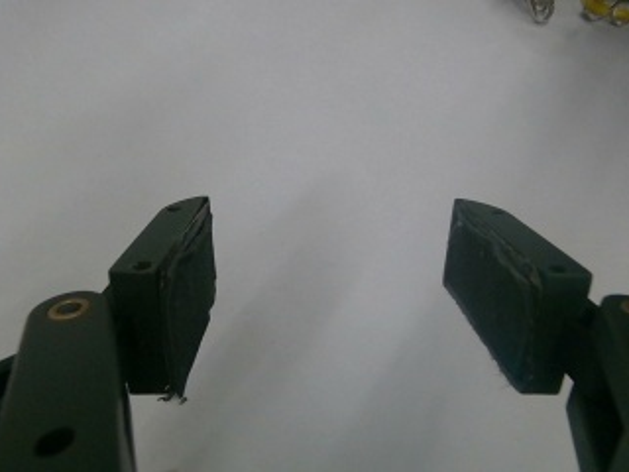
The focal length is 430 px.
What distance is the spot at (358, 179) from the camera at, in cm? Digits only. 17.7
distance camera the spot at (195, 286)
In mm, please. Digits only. 92
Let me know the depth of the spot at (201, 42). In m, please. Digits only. 0.185
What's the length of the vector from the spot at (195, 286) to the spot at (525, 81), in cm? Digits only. 19.5
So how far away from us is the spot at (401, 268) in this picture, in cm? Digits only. 16.8
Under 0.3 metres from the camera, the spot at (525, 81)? Yep
